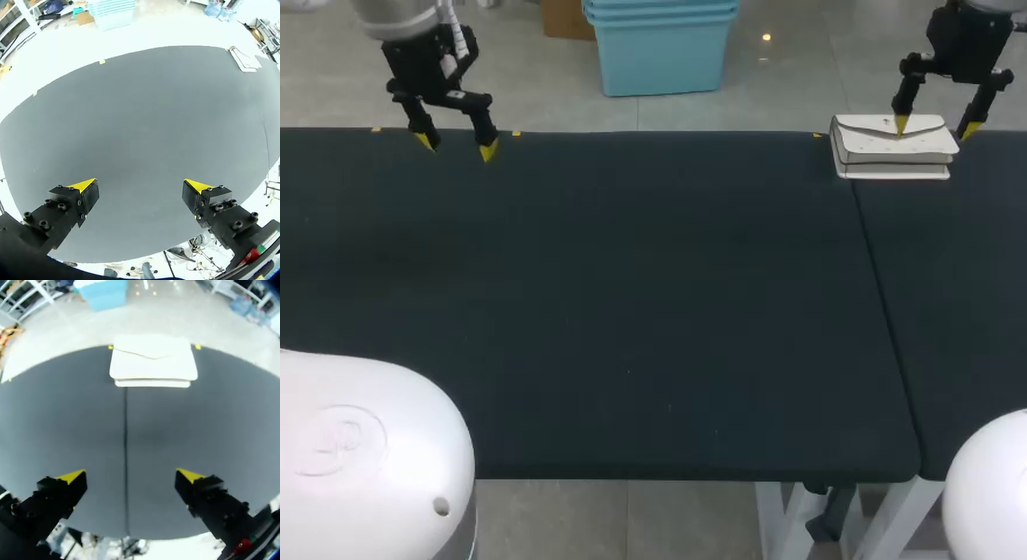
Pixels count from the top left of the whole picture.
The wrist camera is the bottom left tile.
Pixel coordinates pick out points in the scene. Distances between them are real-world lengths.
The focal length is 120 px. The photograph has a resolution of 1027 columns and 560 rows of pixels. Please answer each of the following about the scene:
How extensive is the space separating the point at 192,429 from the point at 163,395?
11.9cm

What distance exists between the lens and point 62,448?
1.057ft

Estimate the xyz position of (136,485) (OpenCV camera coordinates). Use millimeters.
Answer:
(-8, 182, 311)

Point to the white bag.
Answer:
(153, 361)

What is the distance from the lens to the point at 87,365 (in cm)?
32.4

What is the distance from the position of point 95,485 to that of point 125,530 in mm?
217

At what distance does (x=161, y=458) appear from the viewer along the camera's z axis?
31.0 centimetres

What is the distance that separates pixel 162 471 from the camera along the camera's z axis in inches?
12.18

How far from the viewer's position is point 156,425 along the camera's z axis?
12.33 inches

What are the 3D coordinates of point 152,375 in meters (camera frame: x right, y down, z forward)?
(0.027, -0.096, 0.254)

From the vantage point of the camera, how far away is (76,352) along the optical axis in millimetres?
327

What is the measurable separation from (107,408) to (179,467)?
0.252 metres

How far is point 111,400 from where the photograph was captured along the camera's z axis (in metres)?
0.319

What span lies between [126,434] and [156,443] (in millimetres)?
80

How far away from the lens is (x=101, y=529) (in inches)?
12.25
